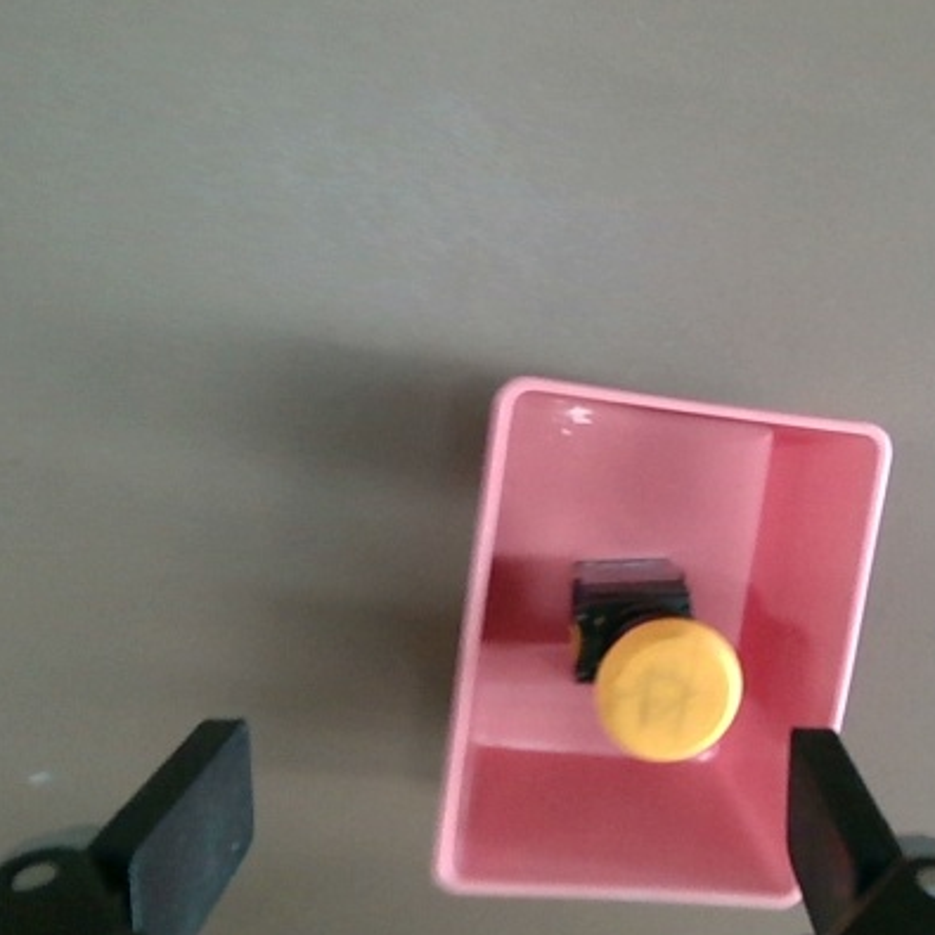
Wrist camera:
- TCP vertical move in camera frame for the pink bin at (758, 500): up
- sideways move to the yellow button: right 3 cm
- the pink bin depth from viewpoint: 32 cm
- the yellow button approach depth from the fingertips: 7 cm
